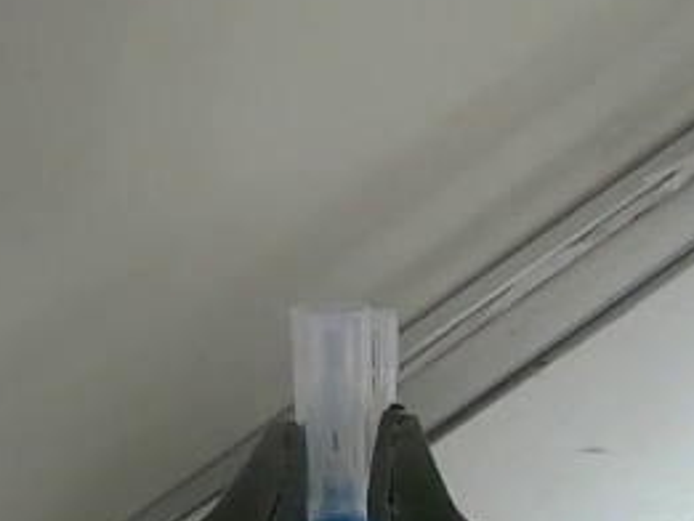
Input: Distance of point (x=91, y=27) from the lens?
1) 39.4 centimeters 2) 101.9 centimeters 3) 63.3 centimeters 4) 24.5 centimeters
Output: 4)
Input: Distance of point (x=450, y=439) from the lens?
1) 60.2 centimeters 2) 37.4 centimeters
Output: 2)
Input: Distance of point (x=498, y=442) from the lens?
1) 64.9 centimeters 2) 114.3 centimeters 3) 201.3 centimeters 4) 36.8 centimeters
Output: 4)
Input: Distance of point (x=573, y=237) from the lens?
1) 9.7 centimeters 2) 4.8 centimeters 3) 40.5 centimeters 4) 19.8 centimeters
Output: 3)
